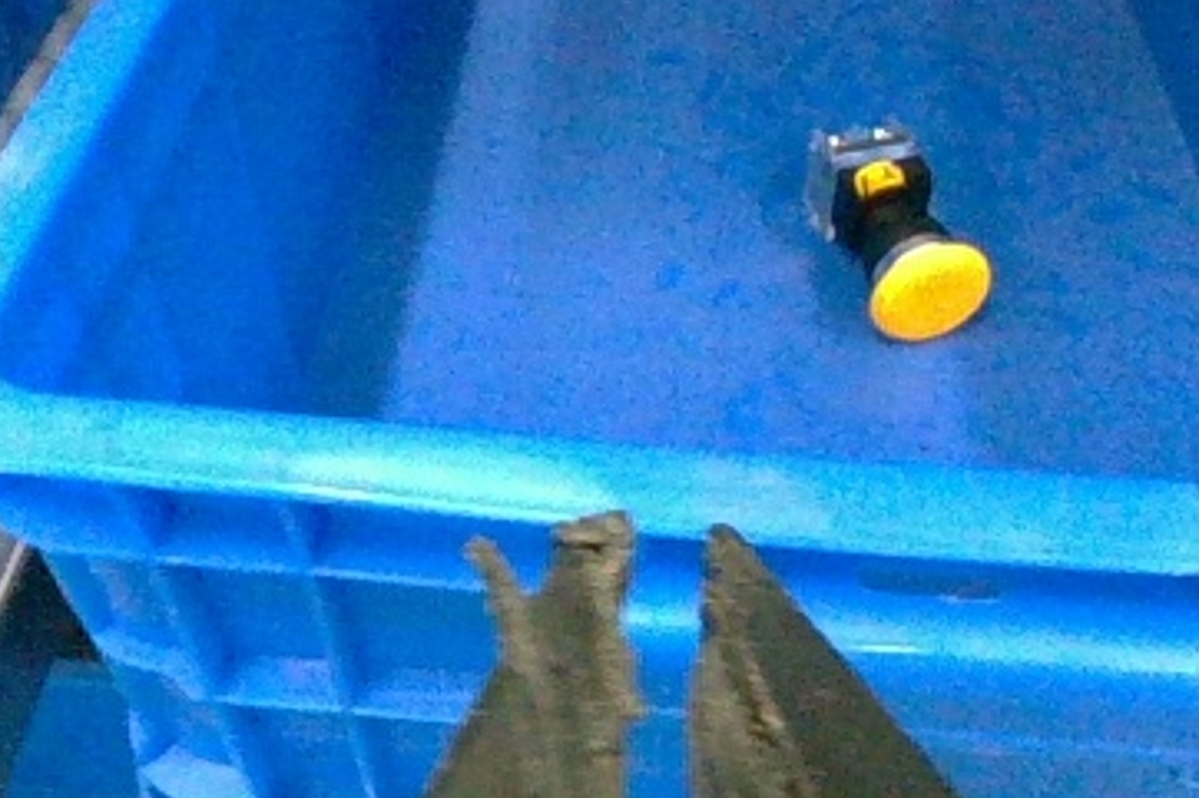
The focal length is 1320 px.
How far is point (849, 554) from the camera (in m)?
0.184
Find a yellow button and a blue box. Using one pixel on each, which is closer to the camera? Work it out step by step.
Yellow button: pixel (932, 289), depth ~ 43.0 cm
Blue box: pixel (389, 240), depth ~ 48.6 cm
Comparison: 43.0 < 48.6
Answer: yellow button
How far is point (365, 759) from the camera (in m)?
0.262
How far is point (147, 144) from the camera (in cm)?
28.3
